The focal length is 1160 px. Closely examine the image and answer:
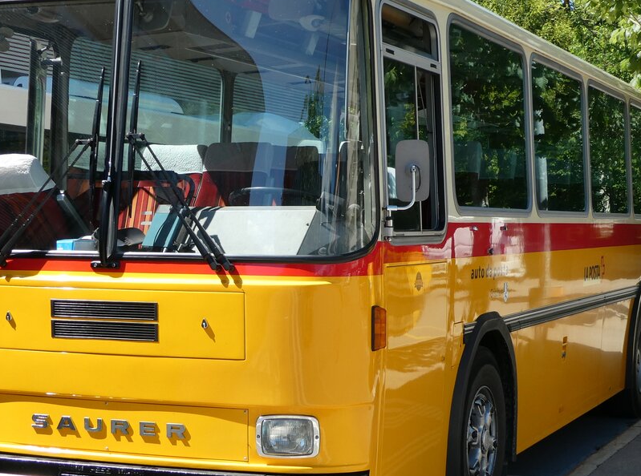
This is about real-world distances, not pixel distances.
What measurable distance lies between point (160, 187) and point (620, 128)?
6.42 m

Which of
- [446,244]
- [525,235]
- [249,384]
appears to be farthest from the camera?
[525,235]

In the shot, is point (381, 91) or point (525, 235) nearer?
point (381, 91)

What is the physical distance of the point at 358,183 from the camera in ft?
16.5

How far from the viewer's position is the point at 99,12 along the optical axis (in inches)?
213

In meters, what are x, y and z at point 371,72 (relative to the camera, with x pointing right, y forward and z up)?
(0.22, 5.11, 0.73)

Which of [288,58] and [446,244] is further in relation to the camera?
[446,244]

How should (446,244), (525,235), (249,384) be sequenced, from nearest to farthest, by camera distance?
(249,384)
(446,244)
(525,235)

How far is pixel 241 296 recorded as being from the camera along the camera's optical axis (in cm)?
491

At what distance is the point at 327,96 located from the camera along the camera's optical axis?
5.06 metres

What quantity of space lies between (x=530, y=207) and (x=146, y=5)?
3.25 m

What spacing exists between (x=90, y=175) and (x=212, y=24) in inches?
34.8

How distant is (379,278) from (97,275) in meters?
1.25

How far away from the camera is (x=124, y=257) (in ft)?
16.8

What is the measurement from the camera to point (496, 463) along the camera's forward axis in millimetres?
6711

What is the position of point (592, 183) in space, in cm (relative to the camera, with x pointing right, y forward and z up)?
(217, 928, 44)

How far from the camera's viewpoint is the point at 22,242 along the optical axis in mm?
5343

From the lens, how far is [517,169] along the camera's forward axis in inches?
291

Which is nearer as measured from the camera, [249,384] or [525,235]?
[249,384]

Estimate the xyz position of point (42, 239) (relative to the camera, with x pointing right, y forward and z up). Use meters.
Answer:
(-1.28, 5.32, -0.01)

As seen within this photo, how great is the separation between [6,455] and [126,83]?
1784mm

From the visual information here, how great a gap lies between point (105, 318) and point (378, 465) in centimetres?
137

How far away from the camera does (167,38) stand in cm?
532
